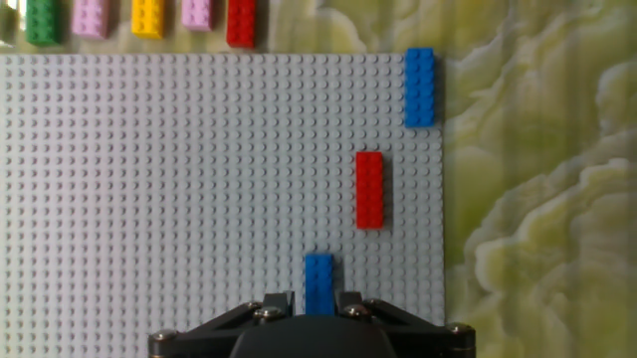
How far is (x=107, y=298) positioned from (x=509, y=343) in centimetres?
25.3

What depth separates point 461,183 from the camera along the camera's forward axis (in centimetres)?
28.6

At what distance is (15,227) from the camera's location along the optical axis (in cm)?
27.9

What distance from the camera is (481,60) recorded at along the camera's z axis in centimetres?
28.7

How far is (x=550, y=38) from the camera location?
288 mm

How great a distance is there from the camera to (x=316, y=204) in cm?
28.3

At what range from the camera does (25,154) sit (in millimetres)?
282

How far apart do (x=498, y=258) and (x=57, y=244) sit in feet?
0.91

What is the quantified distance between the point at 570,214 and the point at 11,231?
350 millimetres

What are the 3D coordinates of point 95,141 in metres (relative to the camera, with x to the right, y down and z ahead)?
(-0.142, -0.021, 0.283)

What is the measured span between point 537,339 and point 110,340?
0.876 ft

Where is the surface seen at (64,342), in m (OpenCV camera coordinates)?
(-0.159, 0.104, 0.279)

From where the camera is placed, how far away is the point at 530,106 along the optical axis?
0.29 m

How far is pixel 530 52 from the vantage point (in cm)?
28.8

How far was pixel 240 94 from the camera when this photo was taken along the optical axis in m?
0.28

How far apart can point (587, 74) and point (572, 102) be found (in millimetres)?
21

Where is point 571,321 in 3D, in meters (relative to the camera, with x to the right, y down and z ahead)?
(0.158, 0.093, 0.285)

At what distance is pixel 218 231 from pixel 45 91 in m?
0.14
